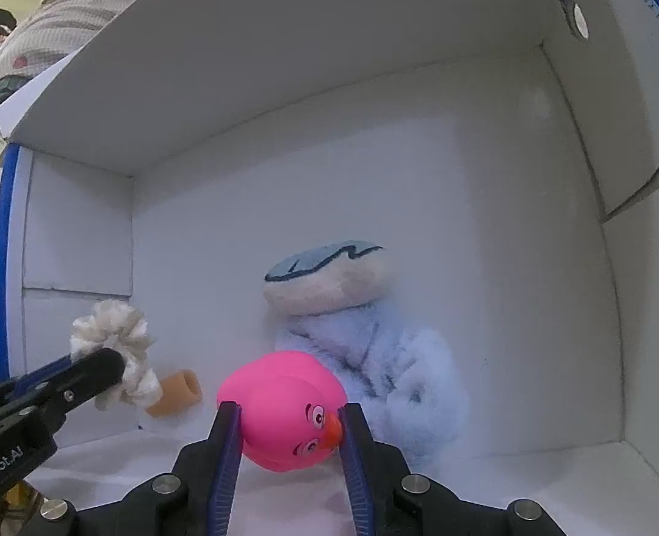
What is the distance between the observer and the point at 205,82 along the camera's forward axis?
19.7 centimetres

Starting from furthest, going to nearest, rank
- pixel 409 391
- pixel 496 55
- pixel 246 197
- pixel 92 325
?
pixel 246 197
pixel 496 55
pixel 92 325
pixel 409 391

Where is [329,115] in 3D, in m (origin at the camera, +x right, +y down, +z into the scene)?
(0.002, -0.094, 0.218)

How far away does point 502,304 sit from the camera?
16.5 cm

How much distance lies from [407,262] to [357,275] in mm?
45

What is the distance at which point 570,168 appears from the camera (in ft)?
0.515

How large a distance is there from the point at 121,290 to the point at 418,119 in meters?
0.245

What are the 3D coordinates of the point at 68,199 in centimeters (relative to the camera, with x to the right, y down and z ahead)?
(-19.3, -5.9, 23.0)

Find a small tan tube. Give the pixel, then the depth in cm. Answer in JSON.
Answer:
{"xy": [172, 394], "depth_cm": 22.7}

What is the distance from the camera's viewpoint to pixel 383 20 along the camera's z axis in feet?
0.533

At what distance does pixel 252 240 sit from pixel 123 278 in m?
0.125

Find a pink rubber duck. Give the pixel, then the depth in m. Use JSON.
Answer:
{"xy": [286, 416], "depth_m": 0.107}

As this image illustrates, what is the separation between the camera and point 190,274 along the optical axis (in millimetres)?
247

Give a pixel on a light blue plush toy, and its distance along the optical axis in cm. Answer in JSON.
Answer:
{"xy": [356, 336], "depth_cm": 16.1}

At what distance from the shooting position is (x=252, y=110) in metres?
0.233

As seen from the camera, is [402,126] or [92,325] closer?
[92,325]

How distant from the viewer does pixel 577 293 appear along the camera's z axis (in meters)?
0.151

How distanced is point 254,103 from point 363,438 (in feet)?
0.690

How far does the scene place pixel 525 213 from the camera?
166 mm

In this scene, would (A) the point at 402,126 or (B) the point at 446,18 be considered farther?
(A) the point at 402,126
